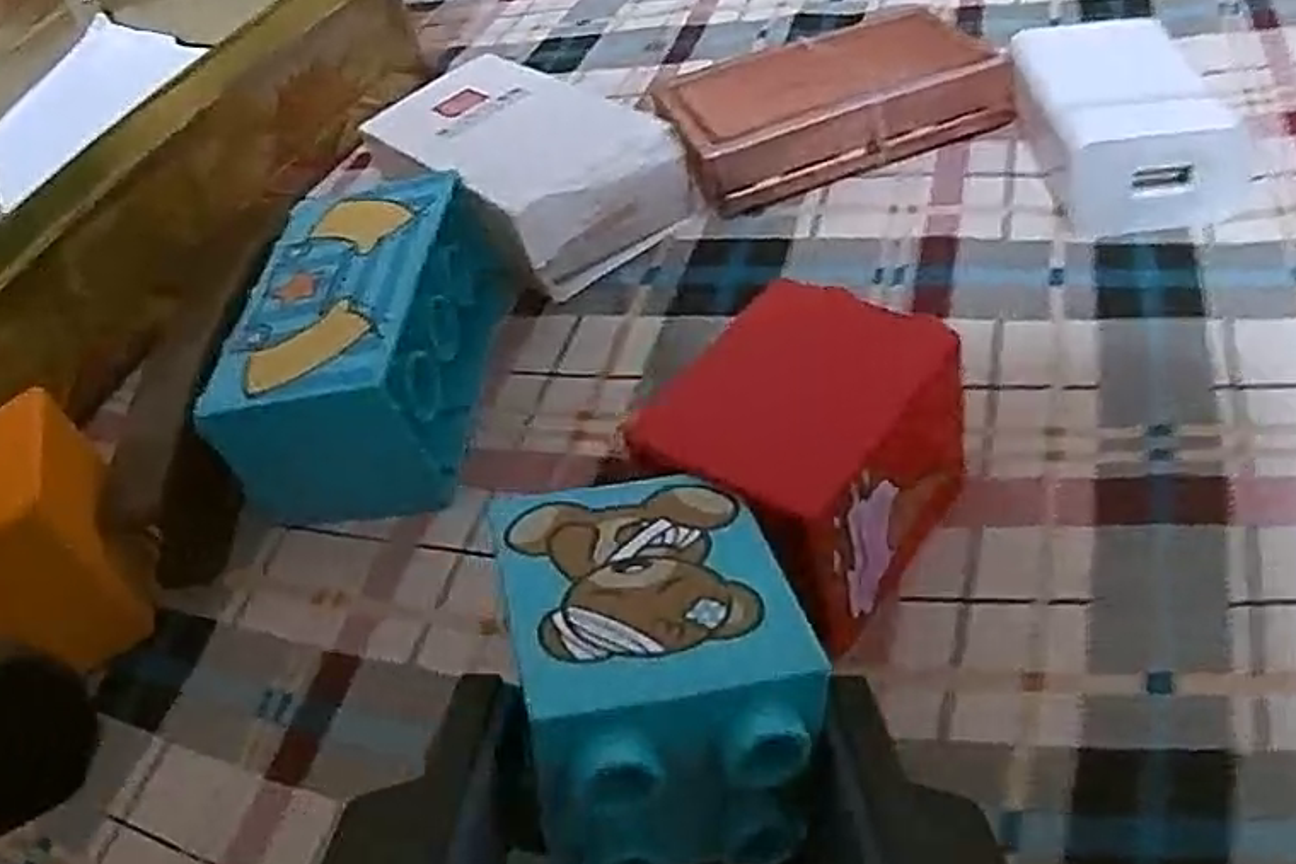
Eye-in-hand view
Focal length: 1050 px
**Question:** Is the teal bear block seen at x=676, y=679 too wide to fit in a gripper that opens to 0.06 metres?
**Answer:** nope

**Question:** The white block seen at x=1131, y=133 doesn't move, so does the teal bear block seen at x=676, y=679 have to travel farther from the camera or closer to the camera to get to it?
**Answer:** farther

**Question:** From the red block seen at x=827, y=403, which vertical direction in the image leads to the white block seen at x=1131, y=133? Say up or down.
**Answer:** up

